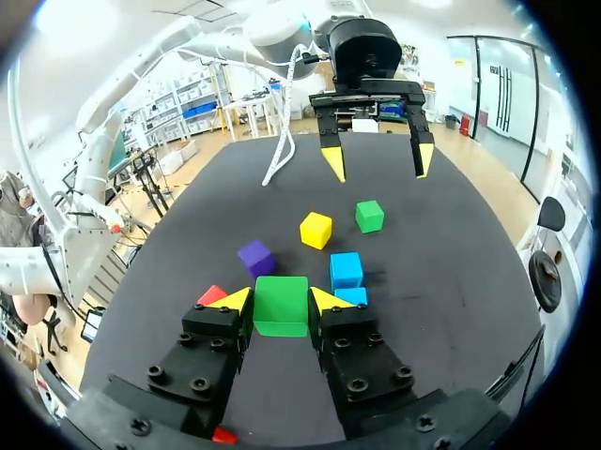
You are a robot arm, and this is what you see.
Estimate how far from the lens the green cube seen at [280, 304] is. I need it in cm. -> Roughly 9.8 cm
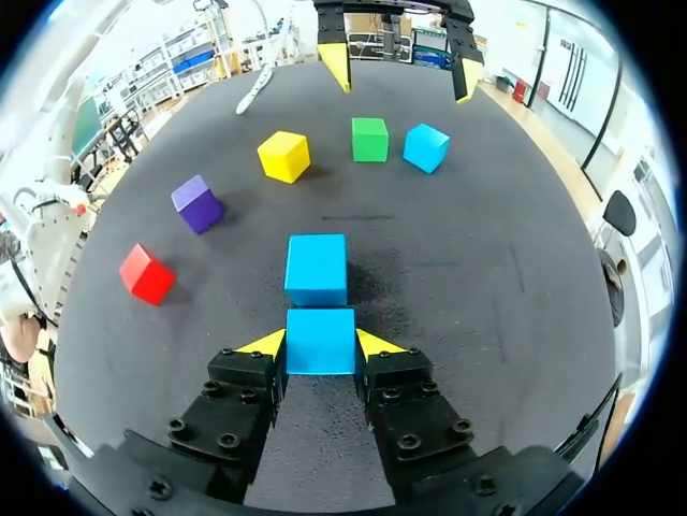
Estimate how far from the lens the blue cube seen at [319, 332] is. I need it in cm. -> Roughly 9.4 cm
